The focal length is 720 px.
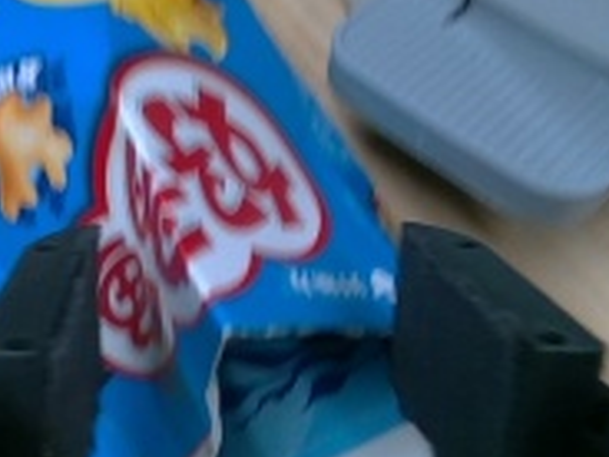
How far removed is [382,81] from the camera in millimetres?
160

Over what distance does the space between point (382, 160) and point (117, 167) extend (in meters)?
0.096

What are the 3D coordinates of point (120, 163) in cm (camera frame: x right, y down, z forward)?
(-2.7, -0.9, 10.2)

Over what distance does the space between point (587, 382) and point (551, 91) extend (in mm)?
98

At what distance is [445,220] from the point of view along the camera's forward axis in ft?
0.586

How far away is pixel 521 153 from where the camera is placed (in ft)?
0.496

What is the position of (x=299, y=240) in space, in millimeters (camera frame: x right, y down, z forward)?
(-1, 2, 103)

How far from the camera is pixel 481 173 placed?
153mm

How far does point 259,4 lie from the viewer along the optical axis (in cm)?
21.5

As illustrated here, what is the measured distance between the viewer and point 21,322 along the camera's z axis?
0.072 metres

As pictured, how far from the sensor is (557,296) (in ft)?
0.557

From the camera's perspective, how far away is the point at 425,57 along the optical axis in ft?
0.539

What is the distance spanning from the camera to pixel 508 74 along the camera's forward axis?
0.163m

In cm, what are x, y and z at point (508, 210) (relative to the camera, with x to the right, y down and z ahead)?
(4.0, -0.4, 15.4)
